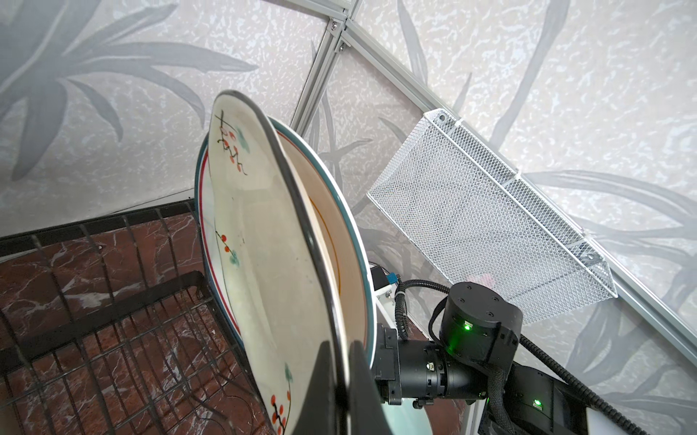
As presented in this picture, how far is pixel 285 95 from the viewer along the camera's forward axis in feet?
1.829

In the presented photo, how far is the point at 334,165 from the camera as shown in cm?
65.1

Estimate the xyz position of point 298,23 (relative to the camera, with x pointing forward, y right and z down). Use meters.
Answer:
(0.450, -0.089, -0.334)

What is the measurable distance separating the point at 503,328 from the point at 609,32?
397 millimetres

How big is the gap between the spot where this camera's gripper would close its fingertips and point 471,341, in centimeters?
20.3

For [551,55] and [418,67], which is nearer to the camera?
[551,55]

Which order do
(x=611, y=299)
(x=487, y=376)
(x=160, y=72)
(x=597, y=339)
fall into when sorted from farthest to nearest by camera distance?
(x=597, y=339), (x=611, y=299), (x=160, y=72), (x=487, y=376)

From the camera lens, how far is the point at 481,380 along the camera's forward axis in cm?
26.1

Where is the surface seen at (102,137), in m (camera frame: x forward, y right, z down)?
(0.347, -0.349, -0.105)

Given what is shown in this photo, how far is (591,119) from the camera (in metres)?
0.360

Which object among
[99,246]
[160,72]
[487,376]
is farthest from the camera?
[99,246]

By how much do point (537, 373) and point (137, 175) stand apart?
24.90 inches

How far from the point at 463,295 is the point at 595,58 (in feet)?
1.212

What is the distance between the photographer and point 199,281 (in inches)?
16.69

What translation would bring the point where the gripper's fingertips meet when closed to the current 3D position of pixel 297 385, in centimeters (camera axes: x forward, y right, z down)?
(3.9, -2.7, 3.7)

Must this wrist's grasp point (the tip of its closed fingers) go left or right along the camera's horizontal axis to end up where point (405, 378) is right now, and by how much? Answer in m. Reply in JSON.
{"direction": "right", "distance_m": 0.062}

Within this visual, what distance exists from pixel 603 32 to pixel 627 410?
62.6 cm

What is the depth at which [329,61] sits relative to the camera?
0.532 metres

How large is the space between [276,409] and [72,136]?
417mm

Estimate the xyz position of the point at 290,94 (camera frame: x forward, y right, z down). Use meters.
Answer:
(0.570, -0.130, -0.267)

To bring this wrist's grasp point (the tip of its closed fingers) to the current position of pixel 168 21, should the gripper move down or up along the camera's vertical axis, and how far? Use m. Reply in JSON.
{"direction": "up", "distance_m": 0.284}

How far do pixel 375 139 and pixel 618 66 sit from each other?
0.382 metres

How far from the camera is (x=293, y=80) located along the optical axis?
54.5 centimetres

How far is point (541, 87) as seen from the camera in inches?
14.89

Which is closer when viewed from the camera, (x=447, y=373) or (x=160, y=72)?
(x=447, y=373)

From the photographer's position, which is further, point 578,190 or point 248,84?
point 248,84

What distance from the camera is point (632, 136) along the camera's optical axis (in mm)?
344
